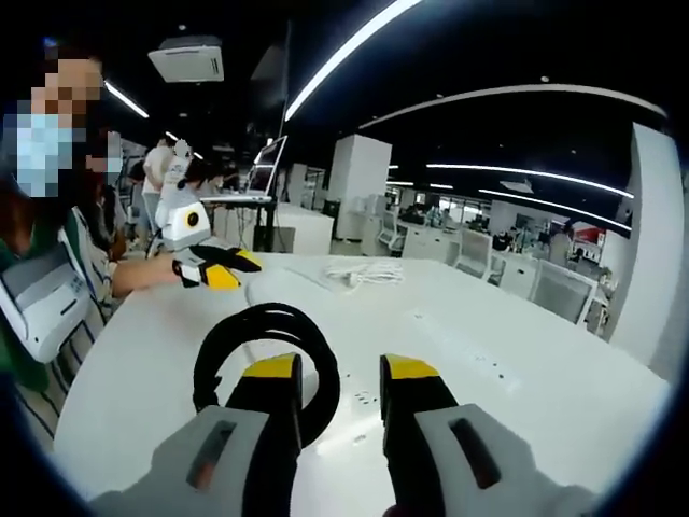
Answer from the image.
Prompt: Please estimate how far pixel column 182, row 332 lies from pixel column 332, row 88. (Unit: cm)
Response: Approx. 393.4cm.

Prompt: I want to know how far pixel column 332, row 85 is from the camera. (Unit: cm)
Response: Approx. 285.0cm.

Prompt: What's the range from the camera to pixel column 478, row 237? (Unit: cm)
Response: Approx. 201.7cm.

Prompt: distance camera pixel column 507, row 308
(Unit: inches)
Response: Approx. 22.3in.

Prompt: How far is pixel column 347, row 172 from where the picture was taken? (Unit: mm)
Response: Approx. 4759mm.

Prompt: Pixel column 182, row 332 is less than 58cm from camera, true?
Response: Yes.

